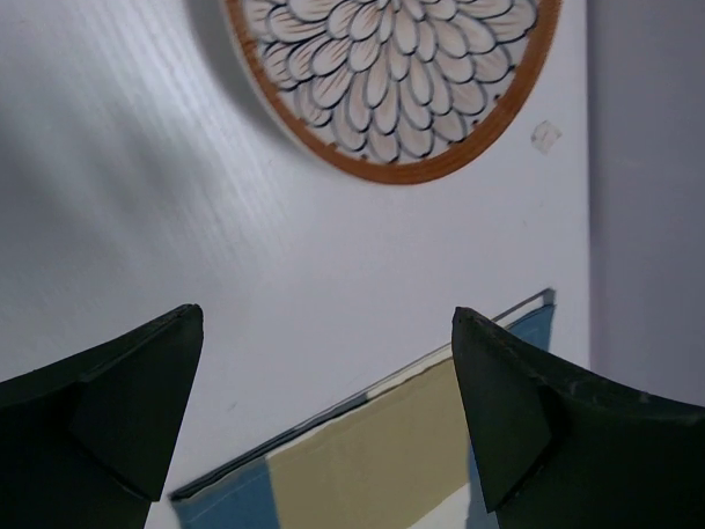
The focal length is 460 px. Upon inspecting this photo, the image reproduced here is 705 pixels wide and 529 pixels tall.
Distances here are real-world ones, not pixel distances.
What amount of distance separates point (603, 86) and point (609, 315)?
247mm

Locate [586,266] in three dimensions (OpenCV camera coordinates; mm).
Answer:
(235, 2, 461)

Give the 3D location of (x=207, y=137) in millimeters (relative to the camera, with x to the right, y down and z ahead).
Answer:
(-74, -65, 229)

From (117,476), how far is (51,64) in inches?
6.94

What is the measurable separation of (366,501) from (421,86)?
336 millimetres

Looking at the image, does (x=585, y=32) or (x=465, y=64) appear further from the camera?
(x=585, y=32)

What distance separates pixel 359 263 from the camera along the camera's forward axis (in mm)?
306

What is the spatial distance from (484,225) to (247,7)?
0.766 ft

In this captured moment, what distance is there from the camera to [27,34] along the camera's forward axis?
179 mm

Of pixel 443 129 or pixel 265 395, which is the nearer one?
pixel 443 129

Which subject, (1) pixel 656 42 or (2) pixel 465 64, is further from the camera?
(1) pixel 656 42

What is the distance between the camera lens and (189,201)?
234 millimetres

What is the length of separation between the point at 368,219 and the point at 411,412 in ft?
0.595

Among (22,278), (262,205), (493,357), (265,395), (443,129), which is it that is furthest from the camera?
(265,395)

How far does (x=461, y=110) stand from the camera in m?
0.282

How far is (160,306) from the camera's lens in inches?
9.63

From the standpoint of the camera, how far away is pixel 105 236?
21.9 cm

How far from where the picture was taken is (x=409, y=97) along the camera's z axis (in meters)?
0.271

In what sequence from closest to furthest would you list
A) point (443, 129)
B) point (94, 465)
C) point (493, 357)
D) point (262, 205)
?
1. point (94, 465)
2. point (493, 357)
3. point (262, 205)
4. point (443, 129)

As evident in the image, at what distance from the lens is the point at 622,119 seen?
0.366 meters

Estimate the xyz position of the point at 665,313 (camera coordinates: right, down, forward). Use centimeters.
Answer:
(29.4, 4.6, 43.1)

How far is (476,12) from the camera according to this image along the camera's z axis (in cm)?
27.7

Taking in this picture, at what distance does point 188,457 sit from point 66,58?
0.766 ft
